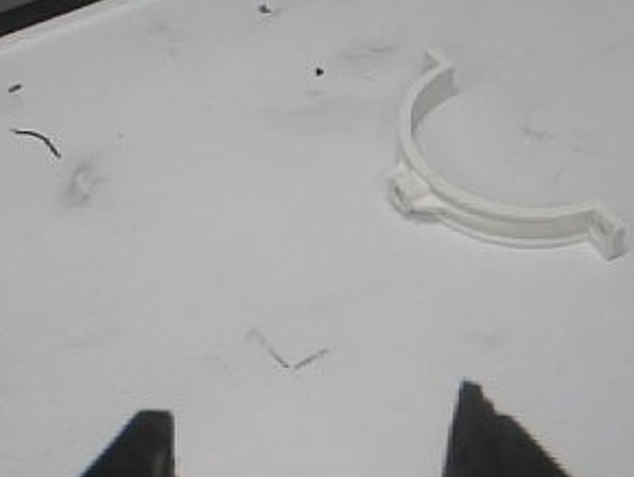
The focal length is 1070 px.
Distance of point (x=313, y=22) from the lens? 605 mm.
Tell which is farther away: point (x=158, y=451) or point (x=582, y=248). Point (x=582, y=248).
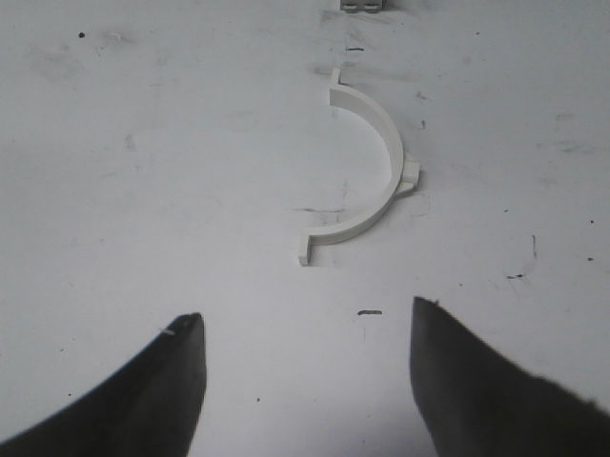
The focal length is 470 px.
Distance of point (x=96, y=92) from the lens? 381 mm.
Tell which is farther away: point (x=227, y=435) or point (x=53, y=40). Point (x=53, y=40).
